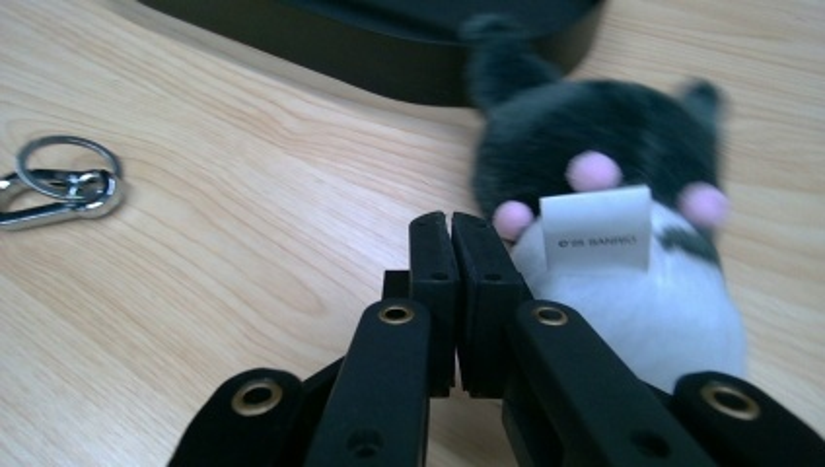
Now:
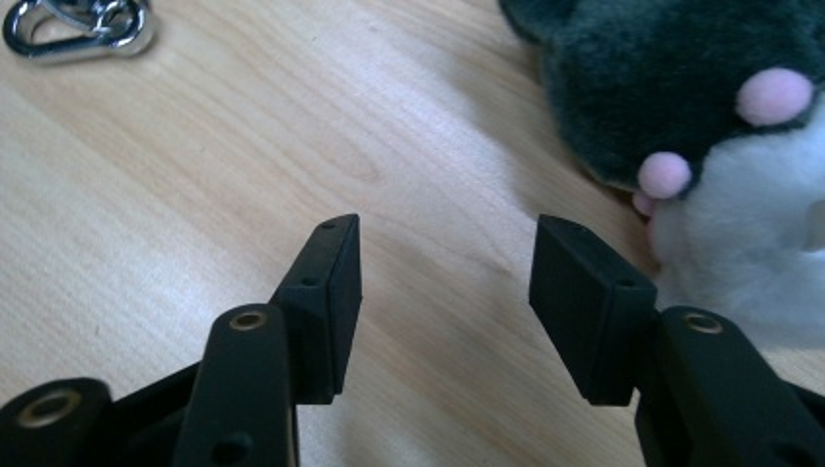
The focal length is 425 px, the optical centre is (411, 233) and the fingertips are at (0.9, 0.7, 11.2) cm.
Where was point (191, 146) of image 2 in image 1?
[143, 294]
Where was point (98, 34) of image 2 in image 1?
[70, 200]
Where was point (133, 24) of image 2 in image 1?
[104, 190]
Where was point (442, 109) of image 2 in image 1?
[382, 243]
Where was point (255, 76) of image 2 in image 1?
[211, 226]
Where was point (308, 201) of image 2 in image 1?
[254, 338]
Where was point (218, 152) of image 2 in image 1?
[169, 297]
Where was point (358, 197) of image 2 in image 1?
[304, 330]
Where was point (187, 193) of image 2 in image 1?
[133, 340]
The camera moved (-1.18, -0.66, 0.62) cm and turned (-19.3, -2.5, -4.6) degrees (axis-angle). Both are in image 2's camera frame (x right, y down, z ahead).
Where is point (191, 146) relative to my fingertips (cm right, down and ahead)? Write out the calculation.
Match in image 1: (143, 294)
Lens distortion: small
Without the rotation = (143, 294) rotated by (19.3, 2.5, 4.6) degrees = (166, 129)
Disparity in x = 166 - 191 = -25 px
Pixels from centre = 166 - 411 = -245 px
Depth = (focal length × move right - pixels from centre × move ahead) / disparity = (425 × (-1.18) - (-245) × 0.62) / (-25) = (-501.5 - (-151.9)) / (-25) = -349.6 / (-25) = 14.0 cm
Right of the camera = (x - centre x) × depth / focal length = (191 - 411) × 14.0 / 425 = -7.2 cm
Down from the camera = (y - centre y) × depth / focal length = (146 - 233) × 14.0 / 425 = -2.9 cm
Offset = (right, down, depth) - fingertips = (-7.2, -2.9, 14.0) - (0.9, 0.7, 11.2) = (-8.1, -3.6, 2.8) cm
Would closing now pinch that exact spot? no
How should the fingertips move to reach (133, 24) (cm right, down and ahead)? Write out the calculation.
Match in image 1: (104, 190)
Lens distortion: small
Without the rotation = (104, 190) rotated by (19.3, 2.5, 4.6) degrees = (111, 11)
Disparity in x = 111 - 133 = -22 px
Pixels from centre = 111 - 411 = -300 px
Depth = (focal length × move right - pixels from centre × move ahead) / disparity = (425 × (-1.18) - (-300) × 0.62) / (-22) = (-501.5 - (-186)) / (-22) = -315.5 / (-22) = 14.3 cm
Right of the camera ≈ -9.5 cm
Down from the camera ≈ -7.2 cm
Offset = (right, down, depth) - fingertips = (-9.5, -7.2, 14.3) - (0.9, 0.7, 11.2) = (-10.4, -7.9, 3.1) cm
Would closing now pinch that exact spot? no
